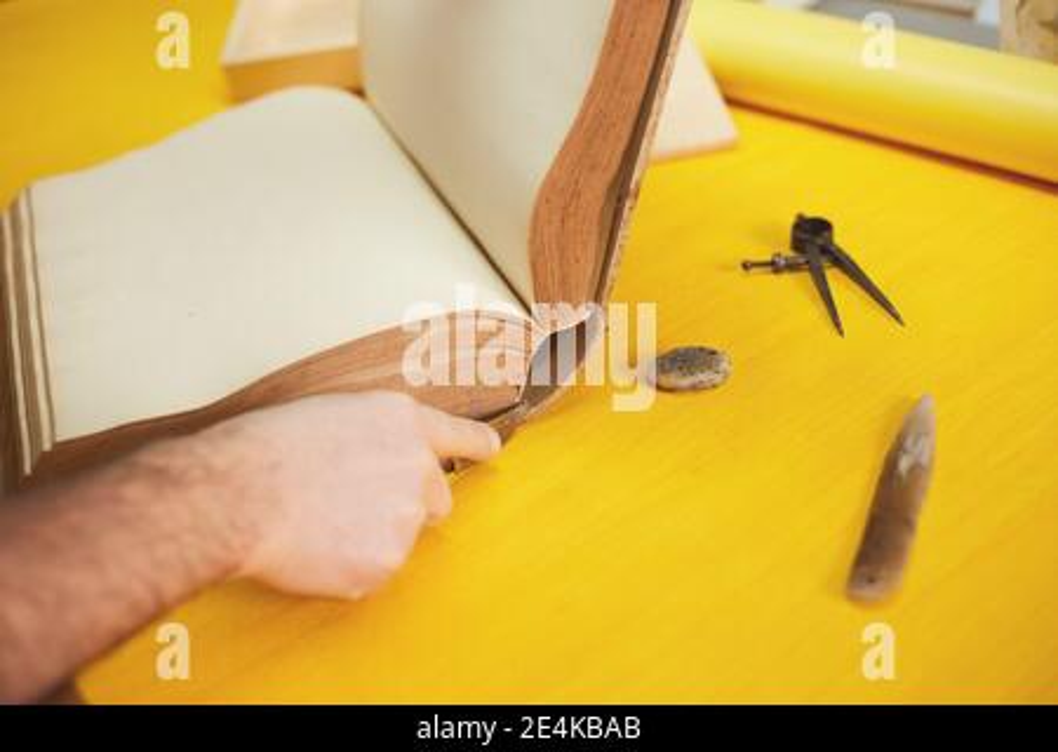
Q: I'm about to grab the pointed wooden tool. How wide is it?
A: 22 mm
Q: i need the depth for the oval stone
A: 902 mm
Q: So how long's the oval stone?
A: 42 mm
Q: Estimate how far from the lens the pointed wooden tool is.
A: 803 mm
